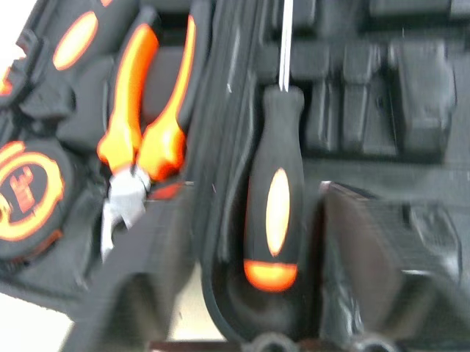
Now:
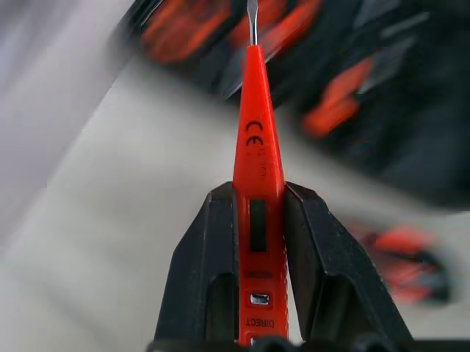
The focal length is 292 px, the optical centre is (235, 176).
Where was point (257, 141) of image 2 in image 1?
moved
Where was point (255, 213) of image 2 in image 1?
moved
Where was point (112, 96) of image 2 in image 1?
out of view
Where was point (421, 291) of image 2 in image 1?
out of view
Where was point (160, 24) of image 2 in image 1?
out of view
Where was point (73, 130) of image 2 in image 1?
out of view
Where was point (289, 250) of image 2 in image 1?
on the gripper
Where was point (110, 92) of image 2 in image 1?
out of view
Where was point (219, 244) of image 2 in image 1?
on the gripper
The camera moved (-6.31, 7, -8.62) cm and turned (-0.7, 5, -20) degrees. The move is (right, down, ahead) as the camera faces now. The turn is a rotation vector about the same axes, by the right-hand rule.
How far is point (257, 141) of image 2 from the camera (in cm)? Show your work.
Match in image 1: it moved, so can't triangulate
Depth ≈ 9.0 cm
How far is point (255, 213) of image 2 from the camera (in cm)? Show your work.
Match in image 1: it moved, so can't triangulate
Depth ≈ 8.8 cm
